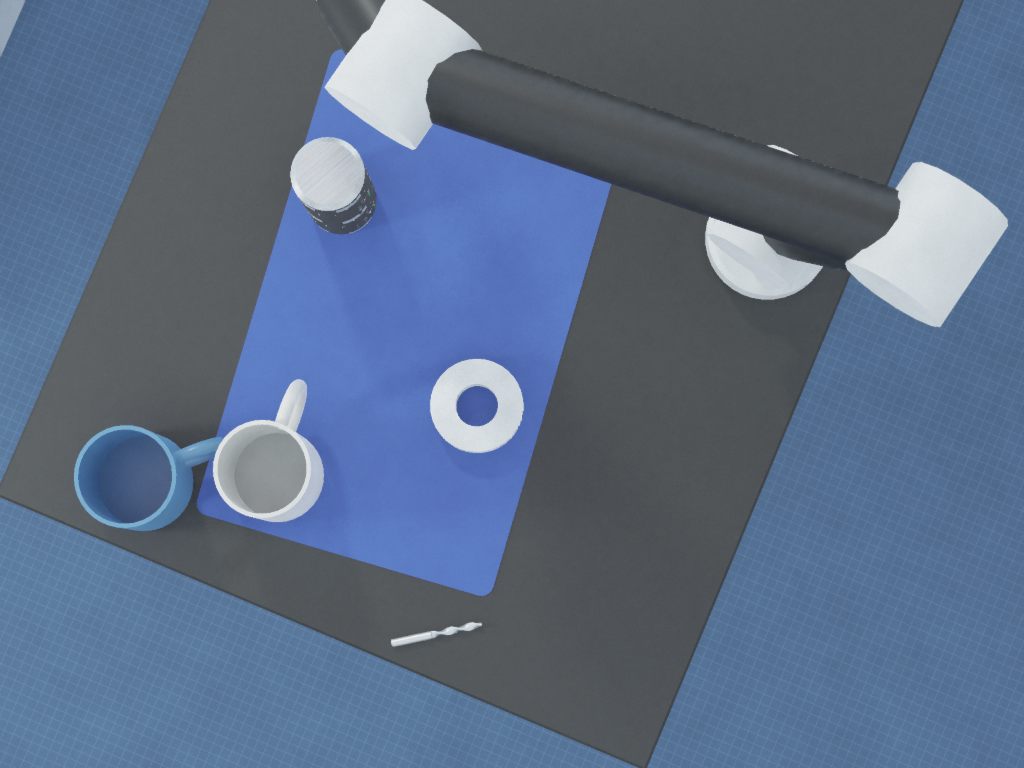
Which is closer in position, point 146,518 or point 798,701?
point 146,518

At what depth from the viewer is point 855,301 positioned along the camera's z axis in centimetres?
274.0

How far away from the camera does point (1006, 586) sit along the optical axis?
2714mm

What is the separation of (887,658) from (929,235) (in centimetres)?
112.1

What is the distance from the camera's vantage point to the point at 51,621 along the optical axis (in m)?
2.728

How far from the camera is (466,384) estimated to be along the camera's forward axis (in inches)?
79.45

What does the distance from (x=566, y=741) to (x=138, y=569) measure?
0.467 meters

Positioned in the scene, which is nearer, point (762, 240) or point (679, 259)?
point (762, 240)

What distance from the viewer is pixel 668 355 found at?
2.037 metres

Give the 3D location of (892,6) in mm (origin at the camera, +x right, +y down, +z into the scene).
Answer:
(290, -288, 2055)

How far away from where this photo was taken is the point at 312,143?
1920 millimetres

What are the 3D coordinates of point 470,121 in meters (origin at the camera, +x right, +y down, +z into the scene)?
(-0.026, -0.167, 1.714)

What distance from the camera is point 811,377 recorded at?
2.735 meters

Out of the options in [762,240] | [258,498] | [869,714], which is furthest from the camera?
[869,714]

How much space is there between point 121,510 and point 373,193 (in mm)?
305

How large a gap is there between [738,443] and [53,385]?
521mm

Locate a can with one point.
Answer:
[333, 185]

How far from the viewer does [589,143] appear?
169.7cm
